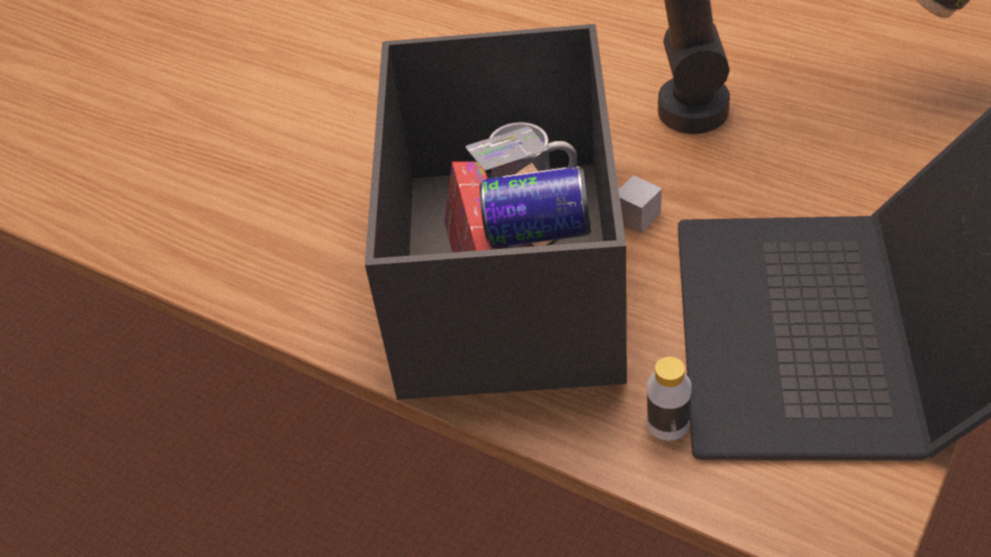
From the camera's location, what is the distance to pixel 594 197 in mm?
1527

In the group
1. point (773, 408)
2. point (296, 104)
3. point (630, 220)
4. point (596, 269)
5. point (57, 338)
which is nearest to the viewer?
point (596, 269)

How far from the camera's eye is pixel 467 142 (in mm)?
1541

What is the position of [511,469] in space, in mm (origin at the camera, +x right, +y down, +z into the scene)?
(32, 381, 2350)

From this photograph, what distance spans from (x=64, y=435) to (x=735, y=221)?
1652 millimetres

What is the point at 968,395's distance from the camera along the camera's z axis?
3.882 feet

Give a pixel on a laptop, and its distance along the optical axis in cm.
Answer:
[845,322], 133.6 cm

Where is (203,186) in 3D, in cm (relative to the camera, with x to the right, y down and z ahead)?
(-40.1, -12.7, 161.4)

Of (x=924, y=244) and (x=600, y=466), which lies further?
(x=924, y=244)

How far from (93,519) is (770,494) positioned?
1.601 metres

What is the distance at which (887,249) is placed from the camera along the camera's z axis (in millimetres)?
1395

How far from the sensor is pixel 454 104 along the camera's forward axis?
149.4 cm

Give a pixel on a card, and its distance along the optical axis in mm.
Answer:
(506,148), 1414 mm

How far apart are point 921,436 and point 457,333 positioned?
496mm

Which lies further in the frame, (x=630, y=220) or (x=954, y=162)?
(x=630, y=220)

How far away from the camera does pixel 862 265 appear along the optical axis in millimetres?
1394

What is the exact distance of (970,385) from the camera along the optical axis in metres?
1.186

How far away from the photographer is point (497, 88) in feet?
4.849

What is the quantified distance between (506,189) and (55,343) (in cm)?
180.6
